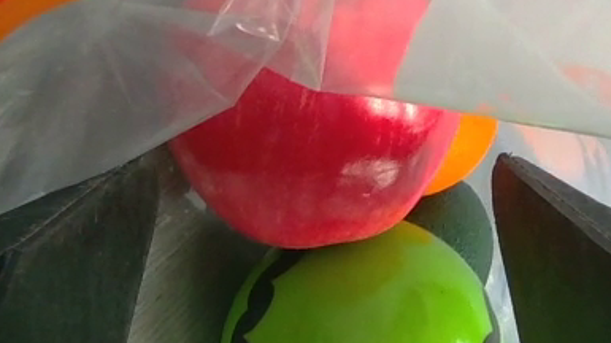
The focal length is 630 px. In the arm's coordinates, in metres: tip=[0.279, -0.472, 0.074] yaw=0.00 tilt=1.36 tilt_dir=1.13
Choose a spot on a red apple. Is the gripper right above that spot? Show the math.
Red apple: pixel (303, 165)
Spot straight below the gripper: (324, 163)
Error right in the picture ≈ -0.004 m
Error up in the picture ≈ 0.000 m
Picture right, in the arm's axes = (cos(yaw), sin(yaw)) = (cos(0.00), sin(0.00)) = (1.000, 0.000)
Picture up, in the arm's axes = (-sin(yaw), cos(yaw)) = (0.000, 1.000)
Move = error right · picture right + error up · picture up = -0.004 · (1.000, 0.000) + 0.000 · (0.000, 1.000) = (-0.004, 0.000) m
Target = tip + move = (0.279, -0.472) + (-0.004, 0.000) = (0.275, -0.472) m
Length of the move = √((-0.004)² + 0.000²) = 0.004 m
Lined up (within 0.02 m)? 0.004 < 0.02, so yes
